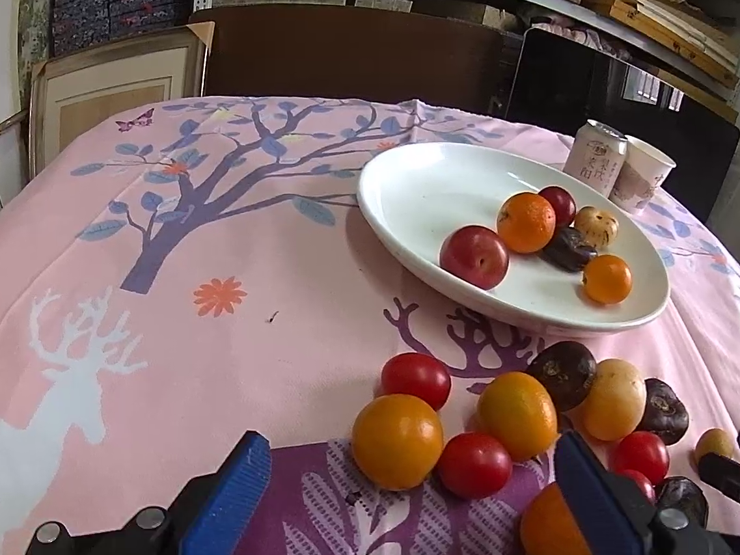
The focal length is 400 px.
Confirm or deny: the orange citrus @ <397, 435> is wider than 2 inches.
no
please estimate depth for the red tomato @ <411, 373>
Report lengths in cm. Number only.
17.4
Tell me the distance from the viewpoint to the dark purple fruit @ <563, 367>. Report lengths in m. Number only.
0.186
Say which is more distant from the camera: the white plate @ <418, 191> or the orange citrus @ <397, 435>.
white plate
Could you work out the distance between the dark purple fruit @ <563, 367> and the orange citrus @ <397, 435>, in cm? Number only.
9.2
